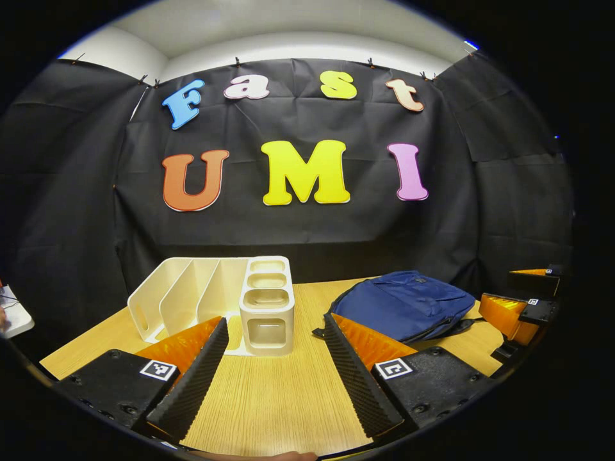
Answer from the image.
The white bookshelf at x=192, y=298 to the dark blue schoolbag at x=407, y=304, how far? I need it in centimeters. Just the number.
55.9
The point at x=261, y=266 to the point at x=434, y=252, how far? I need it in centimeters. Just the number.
80.8
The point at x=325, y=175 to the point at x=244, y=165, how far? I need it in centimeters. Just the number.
32.4
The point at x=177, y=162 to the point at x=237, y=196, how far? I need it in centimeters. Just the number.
33.7
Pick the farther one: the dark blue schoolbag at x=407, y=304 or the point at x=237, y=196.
point at x=237, y=196
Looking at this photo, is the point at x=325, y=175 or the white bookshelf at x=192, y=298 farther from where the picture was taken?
point at x=325, y=175
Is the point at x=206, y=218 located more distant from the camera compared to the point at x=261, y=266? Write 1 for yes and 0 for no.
1
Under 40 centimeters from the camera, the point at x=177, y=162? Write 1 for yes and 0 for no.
0
